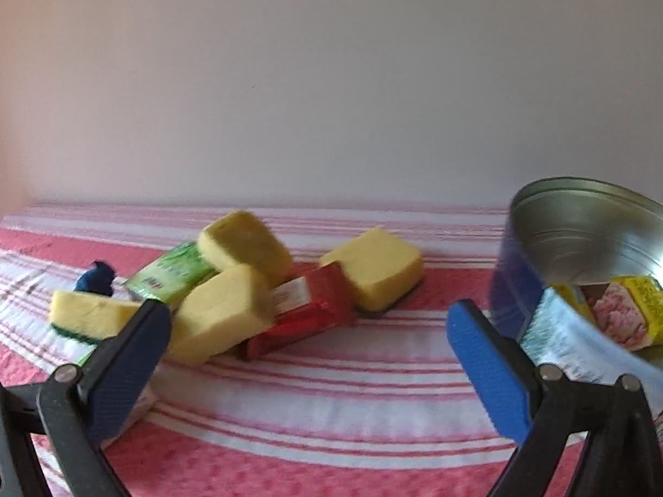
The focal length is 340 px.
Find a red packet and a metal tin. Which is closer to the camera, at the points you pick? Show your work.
Red packet: pixel (315, 302), depth: about 18.3 cm
Metal tin: pixel (579, 231), depth: about 25.3 cm
Depths: 18.3 < 25.3
Closer: red packet
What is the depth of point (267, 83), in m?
0.316
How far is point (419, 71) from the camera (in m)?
0.294
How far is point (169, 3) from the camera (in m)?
0.282
